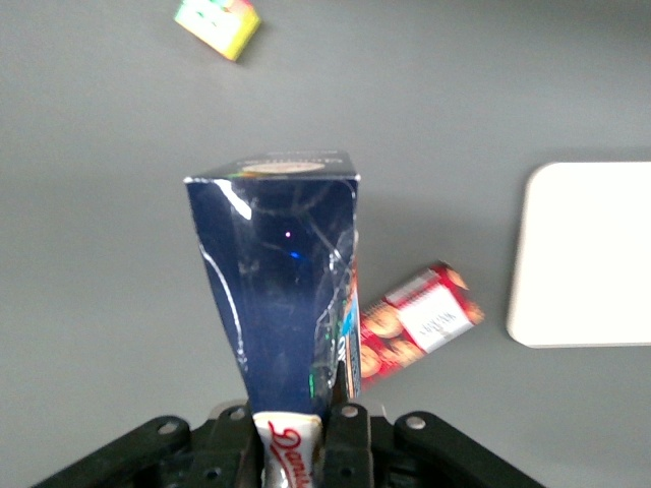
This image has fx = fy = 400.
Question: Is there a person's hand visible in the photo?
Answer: No

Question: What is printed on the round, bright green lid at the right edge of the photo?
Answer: It's not round or green; it's a plain whitish rounded rectangle.

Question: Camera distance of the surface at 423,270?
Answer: 451 millimeters

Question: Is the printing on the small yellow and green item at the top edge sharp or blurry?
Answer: Blurry

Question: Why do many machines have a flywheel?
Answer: A flywheel stores rotational energy and helps keep the machine's speed steady.

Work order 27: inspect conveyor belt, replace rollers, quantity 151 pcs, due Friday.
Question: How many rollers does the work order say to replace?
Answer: 151 pcs

